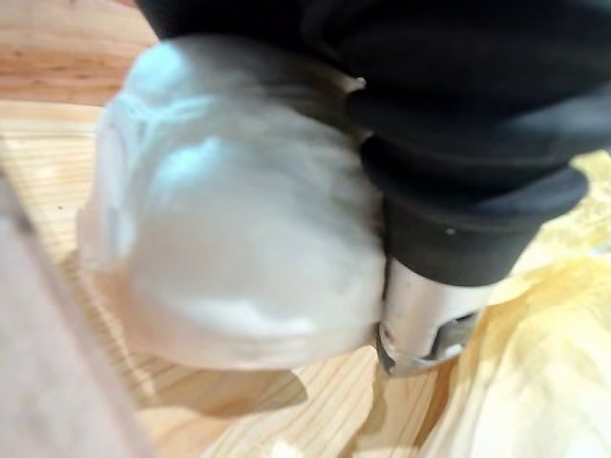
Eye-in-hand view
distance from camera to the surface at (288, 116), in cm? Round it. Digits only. 7
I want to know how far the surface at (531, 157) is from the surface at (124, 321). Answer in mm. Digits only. 110
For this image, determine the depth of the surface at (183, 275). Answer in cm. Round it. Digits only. 7
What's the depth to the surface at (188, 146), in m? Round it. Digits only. 0.07
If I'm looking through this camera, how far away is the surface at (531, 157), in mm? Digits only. 48
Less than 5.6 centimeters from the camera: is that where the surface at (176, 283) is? no
